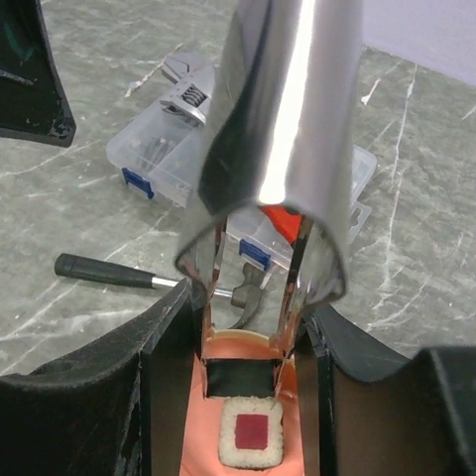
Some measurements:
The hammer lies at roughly 34.2 centimeters from the camera.
